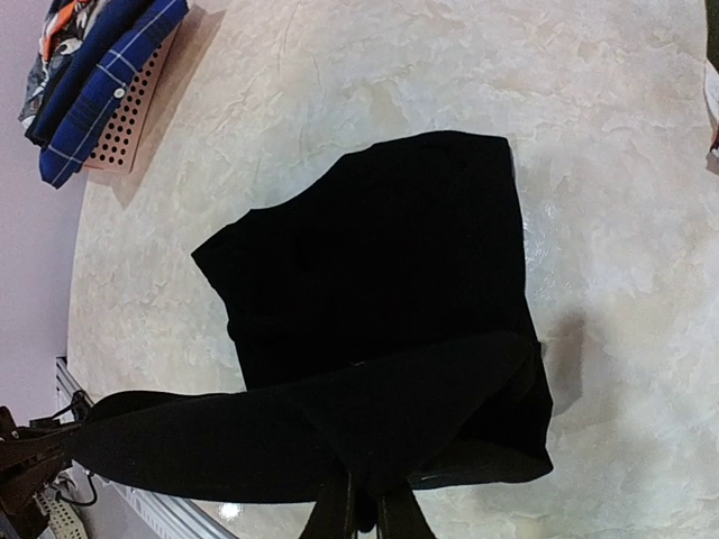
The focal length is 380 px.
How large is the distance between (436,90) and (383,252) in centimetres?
13.7

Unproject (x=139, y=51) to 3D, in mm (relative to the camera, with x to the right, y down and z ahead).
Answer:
(-254, -249, 341)

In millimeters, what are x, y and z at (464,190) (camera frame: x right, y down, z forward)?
(73, -55, 263)

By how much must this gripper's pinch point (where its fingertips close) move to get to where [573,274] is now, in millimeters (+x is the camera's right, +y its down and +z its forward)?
(142, -48, 140)

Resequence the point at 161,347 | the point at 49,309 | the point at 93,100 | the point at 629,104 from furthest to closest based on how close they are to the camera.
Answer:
the point at 49,309, the point at 161,347, the point at 93,100, the point at 629,104

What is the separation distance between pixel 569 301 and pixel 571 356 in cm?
3.8

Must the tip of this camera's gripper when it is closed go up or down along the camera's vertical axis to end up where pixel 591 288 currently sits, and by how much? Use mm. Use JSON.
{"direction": "up", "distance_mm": 39}

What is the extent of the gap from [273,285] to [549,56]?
29.2cm

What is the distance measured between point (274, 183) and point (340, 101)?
0.320 feet

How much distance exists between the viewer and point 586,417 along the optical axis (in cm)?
22.2

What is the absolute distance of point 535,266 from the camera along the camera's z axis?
0.24 m

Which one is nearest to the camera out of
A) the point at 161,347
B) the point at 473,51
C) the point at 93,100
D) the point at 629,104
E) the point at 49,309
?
the point at 629,104

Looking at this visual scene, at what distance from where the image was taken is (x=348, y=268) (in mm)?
297

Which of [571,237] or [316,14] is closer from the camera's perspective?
[571,237]

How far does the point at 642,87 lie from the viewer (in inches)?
8.17

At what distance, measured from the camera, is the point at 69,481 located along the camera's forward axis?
612 mm

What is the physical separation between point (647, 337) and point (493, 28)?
26.2cm

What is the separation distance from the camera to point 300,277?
1.010 feet

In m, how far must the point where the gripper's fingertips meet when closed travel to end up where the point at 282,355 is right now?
0.23

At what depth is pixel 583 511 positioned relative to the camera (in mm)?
214

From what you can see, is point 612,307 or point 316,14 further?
point 316,14

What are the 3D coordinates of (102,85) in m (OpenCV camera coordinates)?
(-0.290, -0.204, 0.328)

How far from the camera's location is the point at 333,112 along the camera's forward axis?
0.32 meters

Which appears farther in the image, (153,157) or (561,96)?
(153,157)

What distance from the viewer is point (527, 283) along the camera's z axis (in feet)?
0.81

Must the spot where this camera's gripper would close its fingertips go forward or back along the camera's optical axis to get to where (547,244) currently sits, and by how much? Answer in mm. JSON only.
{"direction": "forward", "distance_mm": 149}

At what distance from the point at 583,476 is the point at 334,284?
9.54 inches
